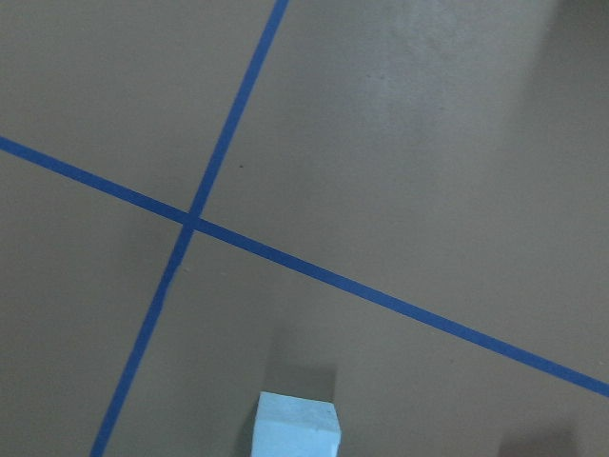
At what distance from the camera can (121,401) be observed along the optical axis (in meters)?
0.351

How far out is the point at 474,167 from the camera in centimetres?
36.3

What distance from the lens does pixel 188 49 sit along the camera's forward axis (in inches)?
14.22

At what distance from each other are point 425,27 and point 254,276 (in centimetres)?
25.1

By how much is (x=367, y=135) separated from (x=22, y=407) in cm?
35.6

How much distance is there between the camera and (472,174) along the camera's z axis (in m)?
0.363

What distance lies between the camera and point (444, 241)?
0.361m

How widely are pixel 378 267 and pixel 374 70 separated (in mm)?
162

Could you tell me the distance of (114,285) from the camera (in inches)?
13.96

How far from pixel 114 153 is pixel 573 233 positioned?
383 mm

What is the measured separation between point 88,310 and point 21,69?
20.5 centimetres

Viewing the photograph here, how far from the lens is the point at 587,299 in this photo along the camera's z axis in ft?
1.187

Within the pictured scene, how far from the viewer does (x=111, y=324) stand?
354 mm

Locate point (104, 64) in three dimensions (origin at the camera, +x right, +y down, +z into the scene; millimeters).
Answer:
(-165, -134, 360)

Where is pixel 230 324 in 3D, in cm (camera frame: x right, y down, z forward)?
(-6.0, 7.9, 35.6)

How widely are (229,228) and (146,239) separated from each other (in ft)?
0.224

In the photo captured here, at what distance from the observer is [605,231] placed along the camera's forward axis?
364 millimetres

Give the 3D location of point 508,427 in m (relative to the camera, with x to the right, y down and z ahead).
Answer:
(0.166, 0.163, 0.357)
